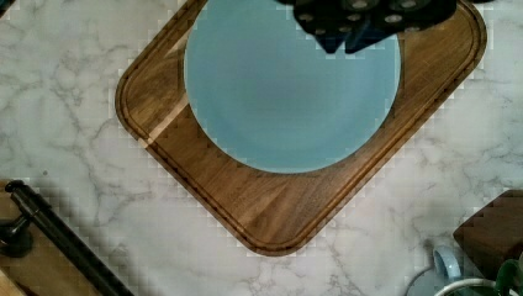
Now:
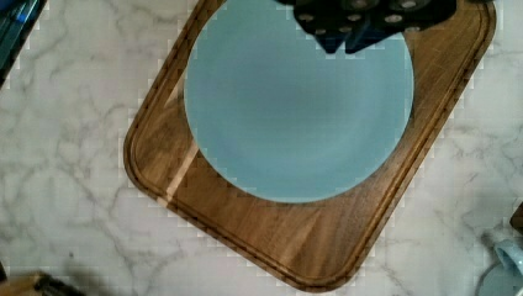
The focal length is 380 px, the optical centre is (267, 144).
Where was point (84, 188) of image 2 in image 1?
[72, 114]
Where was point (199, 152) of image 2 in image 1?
[188, 105]
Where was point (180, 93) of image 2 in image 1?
[182, 47]
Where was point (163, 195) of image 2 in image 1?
[145, 137]
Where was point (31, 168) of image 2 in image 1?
[25, 84]
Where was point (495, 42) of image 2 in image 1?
[480, 68]
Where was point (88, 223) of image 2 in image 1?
[68, 148]
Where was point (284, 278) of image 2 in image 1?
[239, 236]
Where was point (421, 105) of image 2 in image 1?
[400, 109]
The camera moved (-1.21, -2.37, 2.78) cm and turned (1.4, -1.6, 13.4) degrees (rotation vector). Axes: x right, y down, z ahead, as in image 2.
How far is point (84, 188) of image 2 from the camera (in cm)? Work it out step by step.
Match in image 1: (72, 114)
Lens distortion: small
With the camera's turn undone = (72, 114) rotated by (-1.4, 1.6, -13.4) degrees = (85, 168)
Disparity in y = 168 - 188 = -20 px
Pixels from centre = 168 - 144 = 24 px
Depth = (focal length * move down - pixels from centre * move ahead) / disparity = (380 * (-2.37) - 24 * 2.78) / (-20) = (-900.6 - 66.72) / (-20) = -967.32 / (-20) = 48.4 cm
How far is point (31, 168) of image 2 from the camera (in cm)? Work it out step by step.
Match in image 1: (25, 84)
Lens distortion: small
With the camera's turn undone = (25, 84) rotated by (-1.4, 1.6, -13.4) degrees = (34, 150)
Disparity in y = 150 - 168 = -18 px
Pixels from centre = 150 - 144 = 6 px
Depth = (focal length * move down - pixels from centre * move ahead) / disparity = (380 * (-2.37) - 6 * 2.78) / (-18) = (-900.6 - 16.68) / (-18) = -917.28 / (-18) = 51.0 cm
